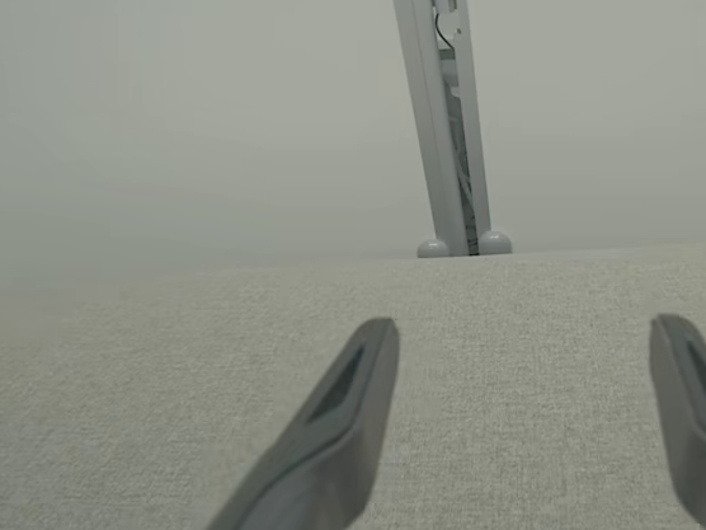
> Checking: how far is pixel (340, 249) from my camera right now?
798 mm.
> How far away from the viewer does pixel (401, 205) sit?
749 mm.
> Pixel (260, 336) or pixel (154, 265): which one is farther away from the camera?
Pixel (154, 265).
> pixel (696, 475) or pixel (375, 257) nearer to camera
Pixel (696, 475).
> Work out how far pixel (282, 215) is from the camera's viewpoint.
795 mm.
